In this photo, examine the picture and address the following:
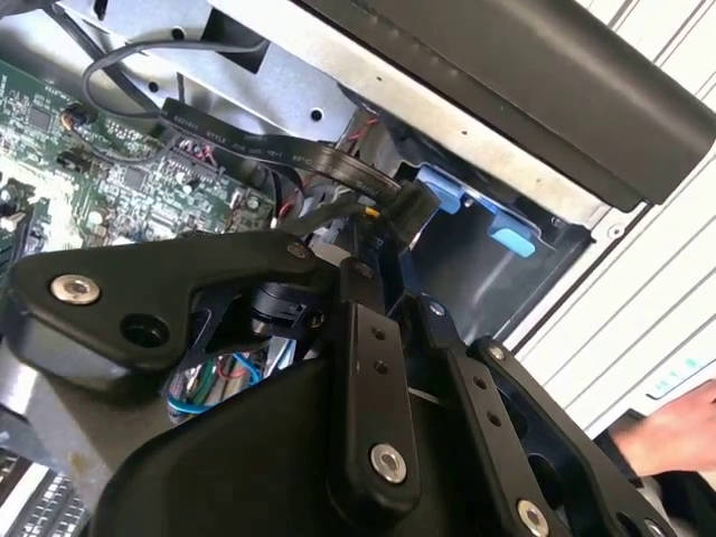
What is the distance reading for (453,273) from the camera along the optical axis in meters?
0.227

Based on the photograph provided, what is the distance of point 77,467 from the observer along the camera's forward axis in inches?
2.45

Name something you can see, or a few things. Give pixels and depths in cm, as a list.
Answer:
- shiny silver screw (77,290): 6.9 cm

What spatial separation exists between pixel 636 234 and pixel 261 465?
354 mm

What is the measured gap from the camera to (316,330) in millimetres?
115

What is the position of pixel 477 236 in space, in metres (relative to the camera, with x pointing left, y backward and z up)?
(-0.060, -0.221, 0.015)

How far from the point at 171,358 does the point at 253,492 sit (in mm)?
24

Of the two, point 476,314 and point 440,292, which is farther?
point 440,292

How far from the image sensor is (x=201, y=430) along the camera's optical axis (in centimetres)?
6.5

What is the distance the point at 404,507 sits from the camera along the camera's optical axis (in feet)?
0.201

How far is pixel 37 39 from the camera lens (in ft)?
0.823

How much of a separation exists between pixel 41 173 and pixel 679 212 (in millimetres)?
439

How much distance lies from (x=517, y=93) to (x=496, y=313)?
0.302ft

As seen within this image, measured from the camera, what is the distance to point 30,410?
2.62 inches

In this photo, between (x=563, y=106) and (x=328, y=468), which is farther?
(x=563, y=106)

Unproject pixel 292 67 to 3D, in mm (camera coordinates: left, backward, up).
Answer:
(26, -177, 80)

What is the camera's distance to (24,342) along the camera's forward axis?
0.209 feet

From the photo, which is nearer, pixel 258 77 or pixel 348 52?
pixel 348 52
